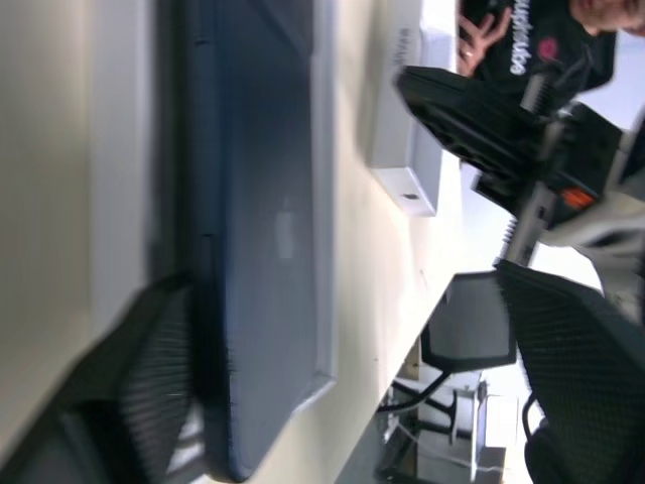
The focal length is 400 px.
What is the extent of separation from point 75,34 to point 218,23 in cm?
3.2

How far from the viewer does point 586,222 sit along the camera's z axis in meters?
0.179

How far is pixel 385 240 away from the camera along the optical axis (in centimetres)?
30.1

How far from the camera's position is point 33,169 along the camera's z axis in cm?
8.3

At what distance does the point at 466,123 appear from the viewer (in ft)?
0.544

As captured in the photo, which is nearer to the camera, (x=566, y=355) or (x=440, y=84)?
(x=566, y=355)

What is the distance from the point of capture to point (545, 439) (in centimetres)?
8.2

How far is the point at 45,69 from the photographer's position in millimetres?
85

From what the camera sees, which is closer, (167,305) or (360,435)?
(167,305)

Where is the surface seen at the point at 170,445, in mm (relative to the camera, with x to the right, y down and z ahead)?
(-27, 37, 71)

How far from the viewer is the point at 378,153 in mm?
263

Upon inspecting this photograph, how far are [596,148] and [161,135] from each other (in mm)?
174

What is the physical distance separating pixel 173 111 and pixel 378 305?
0.225m

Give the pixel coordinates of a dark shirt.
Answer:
(544, 49)

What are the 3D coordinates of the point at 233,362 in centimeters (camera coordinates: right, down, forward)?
(-1.9, 2.6, 8.6)

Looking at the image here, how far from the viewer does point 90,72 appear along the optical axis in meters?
0.090

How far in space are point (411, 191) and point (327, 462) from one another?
18.8 cm

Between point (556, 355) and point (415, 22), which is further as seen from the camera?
point (415, 22)
